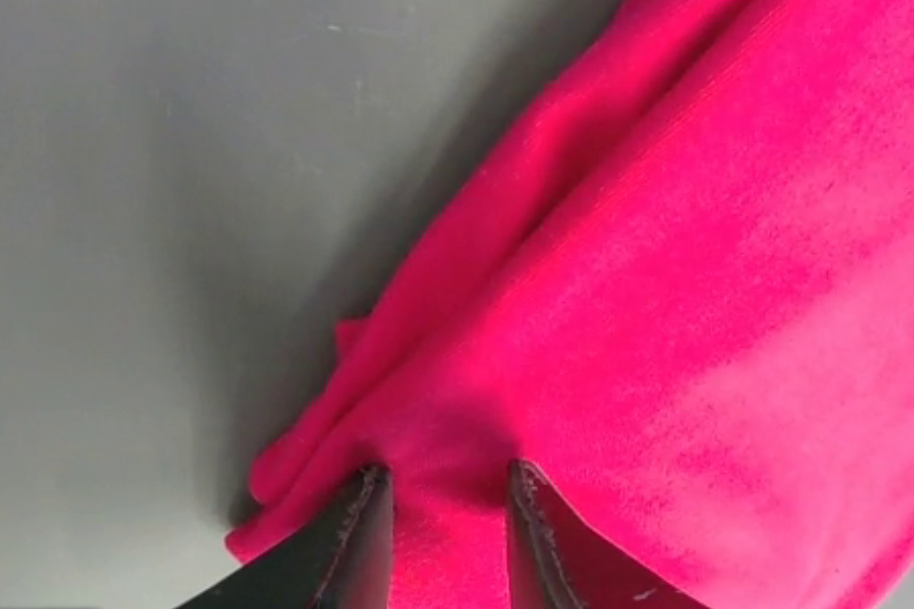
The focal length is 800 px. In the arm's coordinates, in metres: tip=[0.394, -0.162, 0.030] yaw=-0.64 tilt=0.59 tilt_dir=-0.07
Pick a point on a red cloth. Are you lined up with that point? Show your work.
Red cloth: at (752, 286)
Where the gripper would land: (445, 480)
Offset right in the image ≈ 0.067 m
Offset up in the image ≈ 0.026 m
Image right, in the arm's axes = (cos(yaw), sin(yaw)) = (cos(-0.64), sin(-0.64)) = (0.802, -0.597)
Image up, in the arm's axes = (-sin(yaw), cos(yaw)) = (0.597, 0.802)
Move = offset right · image right + offset up · image up = 0.067 · (0.802, -0.597) + 0.026 · (0.597, 0.802) = (0.069, -0.019) m
Goal = tip + move = (0.394, -0.162) + (0.069, -0.019) = (0.463, -0.181) m
Length of the move = √(0.069² + (-0.019)²) = 0.072 m
Lined up (within 0.02 m)? 0.072 ≥ 0.02, so no
